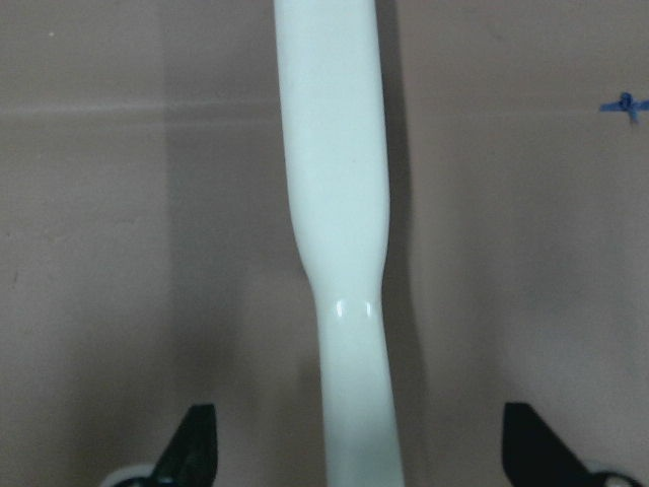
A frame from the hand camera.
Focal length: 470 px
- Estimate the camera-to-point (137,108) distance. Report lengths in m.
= 0.229
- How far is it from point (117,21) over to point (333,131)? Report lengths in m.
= 0.139
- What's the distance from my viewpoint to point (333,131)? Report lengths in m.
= 0.174
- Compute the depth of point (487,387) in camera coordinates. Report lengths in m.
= 0.224
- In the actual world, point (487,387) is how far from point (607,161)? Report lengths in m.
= 0.129
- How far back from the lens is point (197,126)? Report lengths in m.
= 0.229
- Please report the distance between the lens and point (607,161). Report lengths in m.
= 0.237
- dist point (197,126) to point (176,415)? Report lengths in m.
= 0.137
